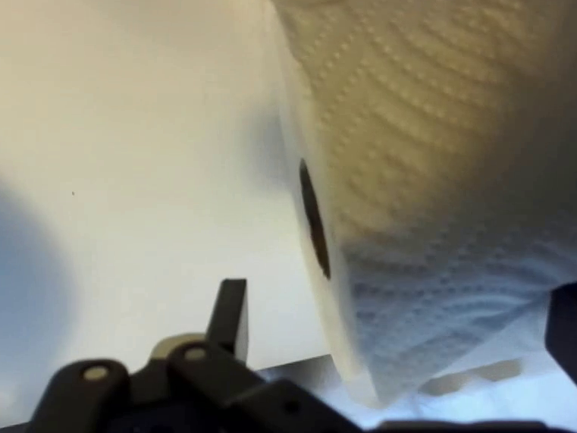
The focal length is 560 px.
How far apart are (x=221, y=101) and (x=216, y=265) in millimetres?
79

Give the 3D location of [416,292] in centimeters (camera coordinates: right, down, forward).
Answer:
(3.3, 1.9, 14.1)

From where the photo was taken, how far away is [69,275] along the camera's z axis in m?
0.226

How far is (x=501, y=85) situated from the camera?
13.6 cm

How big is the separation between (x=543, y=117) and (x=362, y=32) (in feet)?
0.159

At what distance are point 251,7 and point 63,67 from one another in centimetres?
6.1

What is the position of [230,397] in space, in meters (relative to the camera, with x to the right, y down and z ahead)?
(-0.010, 0.032, 0.096)

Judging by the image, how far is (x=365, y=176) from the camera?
5.24 inches

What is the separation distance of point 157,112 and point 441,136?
10.1 cm

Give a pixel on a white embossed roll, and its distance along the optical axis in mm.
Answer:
(434, 135), 134 mm

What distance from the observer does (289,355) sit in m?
0.296

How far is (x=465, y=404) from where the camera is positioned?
1.031 ft

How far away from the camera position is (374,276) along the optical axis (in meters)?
0.137

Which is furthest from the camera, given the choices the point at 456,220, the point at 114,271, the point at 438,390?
the point at 438,390

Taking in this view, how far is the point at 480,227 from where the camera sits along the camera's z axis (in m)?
0.136

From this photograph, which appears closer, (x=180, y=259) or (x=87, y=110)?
(x=87, y=110)

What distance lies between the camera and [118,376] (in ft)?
0.348

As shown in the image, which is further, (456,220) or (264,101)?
(264,101)
